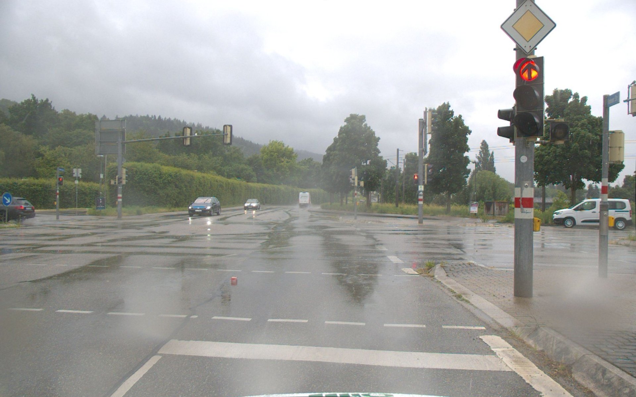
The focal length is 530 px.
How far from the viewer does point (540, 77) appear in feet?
25.9

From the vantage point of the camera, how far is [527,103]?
7.91m

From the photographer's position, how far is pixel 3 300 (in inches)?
299

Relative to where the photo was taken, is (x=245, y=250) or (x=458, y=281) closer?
(x=458, y=281)

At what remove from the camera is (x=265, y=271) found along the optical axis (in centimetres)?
1058

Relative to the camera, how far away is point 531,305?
7623mm

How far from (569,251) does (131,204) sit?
41.5 metres

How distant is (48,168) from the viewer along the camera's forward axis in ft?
253

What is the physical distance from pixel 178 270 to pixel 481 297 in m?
5.84

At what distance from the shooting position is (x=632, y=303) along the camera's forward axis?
25.2 feet

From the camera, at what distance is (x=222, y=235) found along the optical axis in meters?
19.8

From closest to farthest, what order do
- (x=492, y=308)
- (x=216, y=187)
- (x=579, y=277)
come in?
(x=492, y=308), (x=579, y=277), (x=216, y=187)

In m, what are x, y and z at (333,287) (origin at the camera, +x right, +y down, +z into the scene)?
(0.17, 1.46, 8.82)

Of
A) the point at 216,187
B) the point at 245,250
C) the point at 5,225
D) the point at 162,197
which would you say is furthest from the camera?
the point at 216,187

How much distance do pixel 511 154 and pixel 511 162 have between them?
148mm

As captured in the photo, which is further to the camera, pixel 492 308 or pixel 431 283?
pixel 431 283

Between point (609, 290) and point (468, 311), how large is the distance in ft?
10.8

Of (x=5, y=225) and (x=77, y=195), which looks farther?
(x=77, y=195)

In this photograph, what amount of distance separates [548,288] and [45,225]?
979 inches

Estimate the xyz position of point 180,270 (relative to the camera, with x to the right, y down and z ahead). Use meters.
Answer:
(-2.91, 1.47, 10.90)

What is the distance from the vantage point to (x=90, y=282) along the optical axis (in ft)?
30.0

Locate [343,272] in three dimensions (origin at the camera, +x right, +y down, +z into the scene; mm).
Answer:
(390, 1434, 10373)

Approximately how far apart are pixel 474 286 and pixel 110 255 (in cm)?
887
